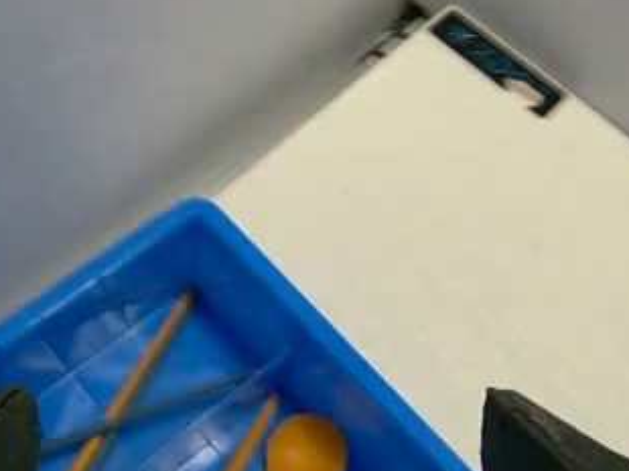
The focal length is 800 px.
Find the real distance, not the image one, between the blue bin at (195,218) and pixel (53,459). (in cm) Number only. 14.9
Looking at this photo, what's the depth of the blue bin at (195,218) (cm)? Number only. 40.7
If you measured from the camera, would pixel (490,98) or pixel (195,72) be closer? pixel (195,72)
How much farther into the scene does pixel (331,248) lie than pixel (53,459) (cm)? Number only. 10.0
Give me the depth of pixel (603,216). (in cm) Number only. 55.6
